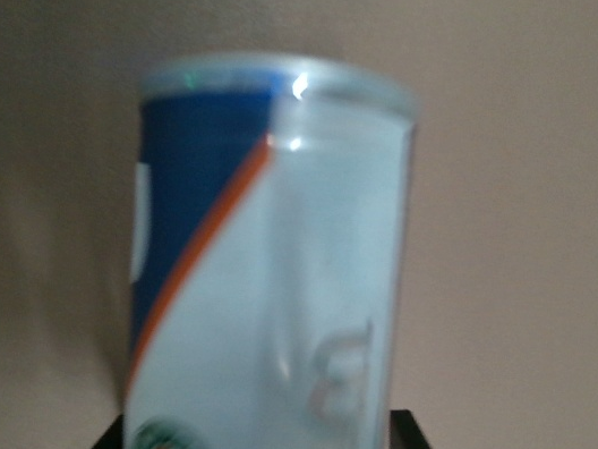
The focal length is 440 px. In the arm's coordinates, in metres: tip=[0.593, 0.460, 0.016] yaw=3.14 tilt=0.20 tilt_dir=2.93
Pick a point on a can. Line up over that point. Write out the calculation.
Can: at (271, 296)
Where the gripper would land: (267, 423)
Gap right in the image ~ -0.004 m
Gap up in the image ~ 0.059 m
Image right, in the arm's axes = (cos(yaw), sin(yaw)) = (cos(3.14), sin(3.14)) = (-1.000, 0.002)
Image up, in the arm's axes = (-sin(yaw), cos(yaw)) = (-0.002, -1.000)
Move = gap right * image right + gap up * image up = -0.004 * (-1.000, 0.002) + 0.059 * (-0.002, -1.000) = (0.004, -0.059) m
Goal = tip + move = (0.593, 0.460) + (0.004, -0.059) = (0.597, 0.401) m
Distance to move = sqrt(0.004**2 + (-0.059)**2) = 0.059 m
Lined up before the move (within 0.02 m)? 0.059 >= 0.02, so no
